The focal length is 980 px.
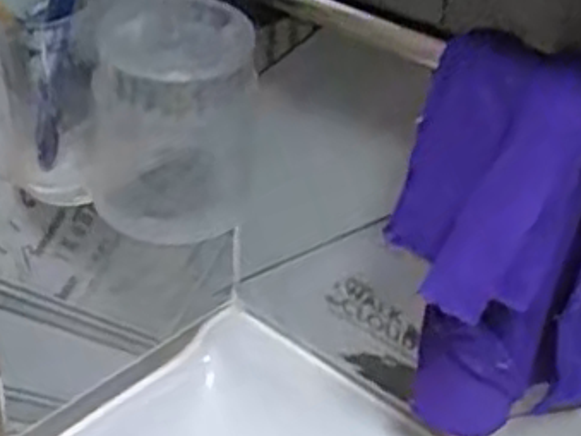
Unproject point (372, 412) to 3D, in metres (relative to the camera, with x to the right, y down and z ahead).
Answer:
(0.056, 0.134, 0.680)

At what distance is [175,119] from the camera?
0.432 m

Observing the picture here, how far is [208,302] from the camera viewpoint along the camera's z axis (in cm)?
71.7

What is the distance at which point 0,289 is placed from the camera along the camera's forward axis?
540 mm

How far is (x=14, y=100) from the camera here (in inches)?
18.96

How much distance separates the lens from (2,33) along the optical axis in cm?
44.3

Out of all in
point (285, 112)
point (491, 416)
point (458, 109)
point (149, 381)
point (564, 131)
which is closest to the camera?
point (564, 131)

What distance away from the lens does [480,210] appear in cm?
43.9

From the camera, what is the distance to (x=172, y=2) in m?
0.460

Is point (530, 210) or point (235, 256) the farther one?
point (235, 256)

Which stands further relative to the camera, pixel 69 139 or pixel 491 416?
pixel 491 416

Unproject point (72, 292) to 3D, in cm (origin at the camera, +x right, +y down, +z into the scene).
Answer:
(-13.6, 4.6, 59.8)

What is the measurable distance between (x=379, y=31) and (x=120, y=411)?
0.319 meters

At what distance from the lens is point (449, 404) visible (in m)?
0.549

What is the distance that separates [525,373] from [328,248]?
17.2cm

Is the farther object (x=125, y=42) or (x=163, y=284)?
(x=163, y=284)

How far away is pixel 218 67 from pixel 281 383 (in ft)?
1.179

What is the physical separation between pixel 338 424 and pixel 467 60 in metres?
0.332

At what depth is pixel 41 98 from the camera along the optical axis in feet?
1.504

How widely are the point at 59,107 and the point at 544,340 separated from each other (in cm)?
27.0

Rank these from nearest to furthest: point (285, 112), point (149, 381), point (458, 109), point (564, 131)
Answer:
point (564, 131) < point (458, 109) < point (285, 112) < point (149, 381)

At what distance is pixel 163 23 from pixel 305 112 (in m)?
0.192

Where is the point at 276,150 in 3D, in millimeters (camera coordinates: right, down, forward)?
(-10, -44, 638)
